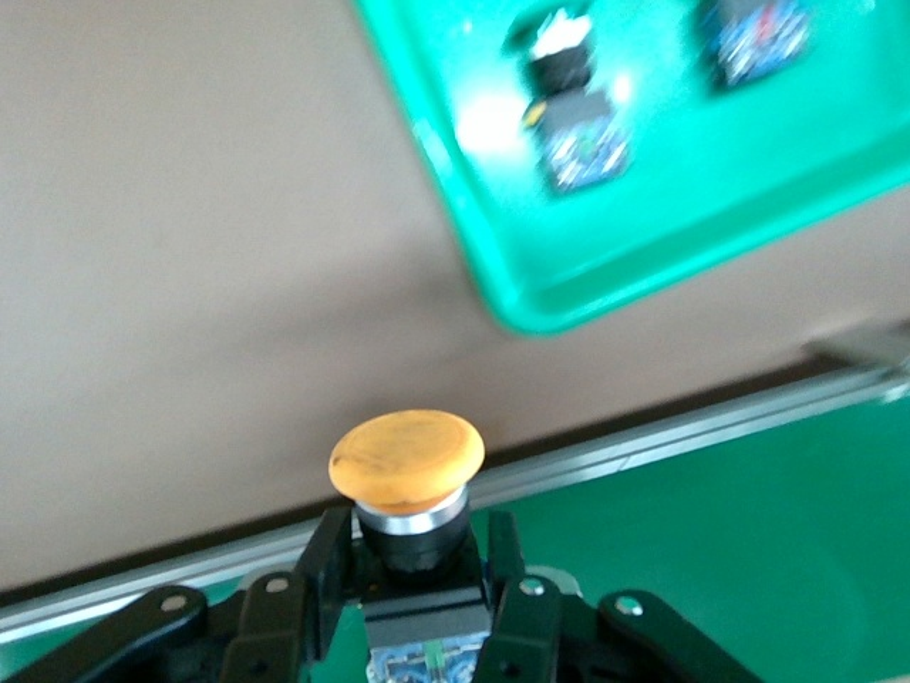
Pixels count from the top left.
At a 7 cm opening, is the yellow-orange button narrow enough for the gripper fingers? yes
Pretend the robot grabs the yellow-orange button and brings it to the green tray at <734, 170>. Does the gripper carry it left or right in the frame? right
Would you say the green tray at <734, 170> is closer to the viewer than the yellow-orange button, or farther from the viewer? farther
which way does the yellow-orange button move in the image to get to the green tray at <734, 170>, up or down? up
